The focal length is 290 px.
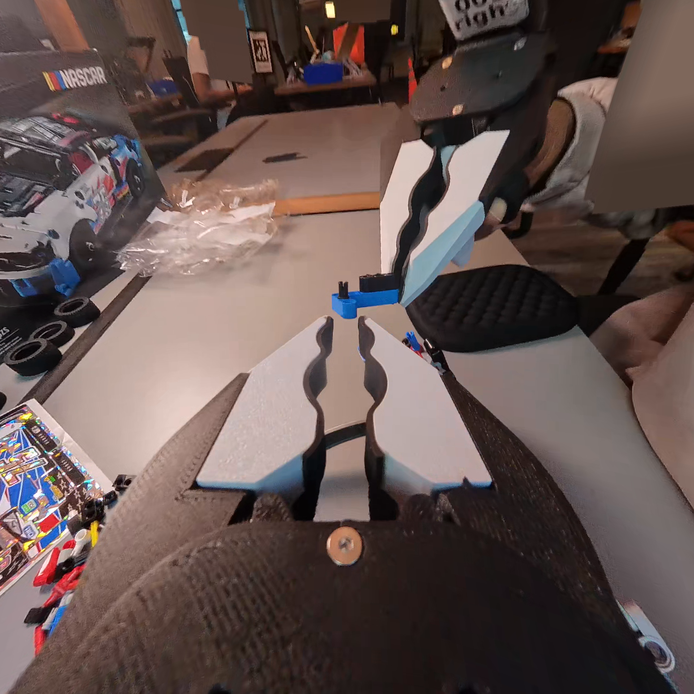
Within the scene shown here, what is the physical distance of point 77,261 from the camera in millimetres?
422

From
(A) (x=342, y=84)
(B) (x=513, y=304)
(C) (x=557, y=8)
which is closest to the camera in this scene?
(B) (x=513, y=304)

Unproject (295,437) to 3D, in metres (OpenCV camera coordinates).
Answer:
(-0.013, 0.023, 0.074)

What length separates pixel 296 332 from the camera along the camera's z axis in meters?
0.35

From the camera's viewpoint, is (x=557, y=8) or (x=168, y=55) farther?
(x=168, y=55)

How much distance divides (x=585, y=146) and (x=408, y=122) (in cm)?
14.6

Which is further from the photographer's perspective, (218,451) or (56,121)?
(56,121)

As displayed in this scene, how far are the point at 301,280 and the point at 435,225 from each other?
302 millimetres

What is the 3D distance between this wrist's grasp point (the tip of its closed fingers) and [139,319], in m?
0.38

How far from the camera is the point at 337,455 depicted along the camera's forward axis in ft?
0.80

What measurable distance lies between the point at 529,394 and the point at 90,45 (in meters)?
5.80

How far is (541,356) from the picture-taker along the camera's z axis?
29.8 centimetres

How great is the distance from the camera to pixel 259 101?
2303mm

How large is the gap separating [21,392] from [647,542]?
0.57m

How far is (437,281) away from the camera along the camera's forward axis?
369 millimetres

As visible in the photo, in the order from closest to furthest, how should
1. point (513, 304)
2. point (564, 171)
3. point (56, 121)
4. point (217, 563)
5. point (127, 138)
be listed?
1. point (217, 563)
2. point (564, 171)
3. point (513, 304)
4. point (56, 121)
5. point (127, 138)

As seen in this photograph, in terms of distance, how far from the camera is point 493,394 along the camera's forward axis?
273 millimetres

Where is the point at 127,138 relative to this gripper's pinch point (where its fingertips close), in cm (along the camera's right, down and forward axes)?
(-35.4, -32.2, 31.7)

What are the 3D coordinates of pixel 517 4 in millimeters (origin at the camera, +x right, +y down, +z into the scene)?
(86, -173, 147)

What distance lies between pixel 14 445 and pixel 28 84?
423mm

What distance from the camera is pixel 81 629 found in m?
0.04

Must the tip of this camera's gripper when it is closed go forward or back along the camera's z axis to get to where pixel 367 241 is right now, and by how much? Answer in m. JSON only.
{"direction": "forward", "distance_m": 0.350}

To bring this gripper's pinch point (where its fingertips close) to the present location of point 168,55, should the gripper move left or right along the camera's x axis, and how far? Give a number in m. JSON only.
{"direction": "left", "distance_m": 2.472}

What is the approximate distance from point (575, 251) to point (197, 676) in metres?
2.19

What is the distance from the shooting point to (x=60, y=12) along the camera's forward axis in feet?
8.28

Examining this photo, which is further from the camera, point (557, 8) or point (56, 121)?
point (557, 8)

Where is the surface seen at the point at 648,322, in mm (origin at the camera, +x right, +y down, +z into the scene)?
(322, -26, 311)
